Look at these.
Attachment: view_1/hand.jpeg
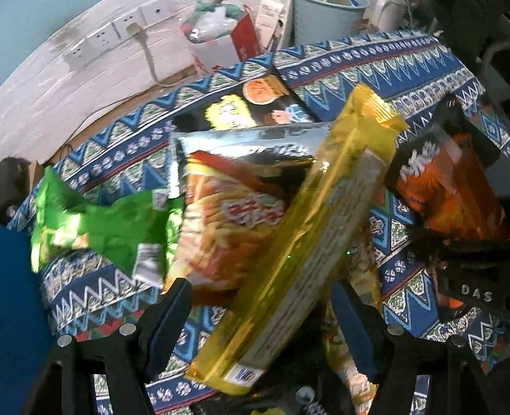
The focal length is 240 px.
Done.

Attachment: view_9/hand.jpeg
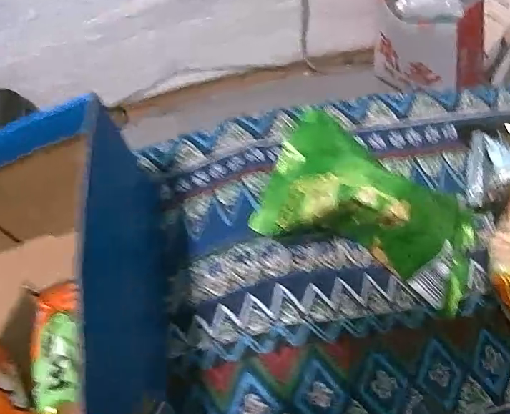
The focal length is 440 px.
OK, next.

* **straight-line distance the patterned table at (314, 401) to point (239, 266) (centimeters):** 8.2
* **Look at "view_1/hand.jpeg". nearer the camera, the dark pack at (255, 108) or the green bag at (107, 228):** green bag
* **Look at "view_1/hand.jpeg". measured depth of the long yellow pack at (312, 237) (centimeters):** 10.4
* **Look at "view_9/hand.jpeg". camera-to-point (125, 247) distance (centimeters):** 20.0
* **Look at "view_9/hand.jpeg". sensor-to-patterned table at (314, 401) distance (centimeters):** 18.9
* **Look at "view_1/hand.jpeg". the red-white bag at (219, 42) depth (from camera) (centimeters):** 41.4
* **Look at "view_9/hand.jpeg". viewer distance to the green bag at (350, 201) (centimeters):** 18.9
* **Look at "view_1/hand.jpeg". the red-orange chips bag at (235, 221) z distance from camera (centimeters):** 11.9
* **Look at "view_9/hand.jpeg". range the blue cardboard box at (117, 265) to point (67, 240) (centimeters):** 12.1
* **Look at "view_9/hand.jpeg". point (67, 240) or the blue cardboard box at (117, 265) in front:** blue cardboard box at (117, 265)
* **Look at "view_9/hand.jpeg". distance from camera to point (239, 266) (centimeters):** 23.4
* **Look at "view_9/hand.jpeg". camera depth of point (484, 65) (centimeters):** 65.5
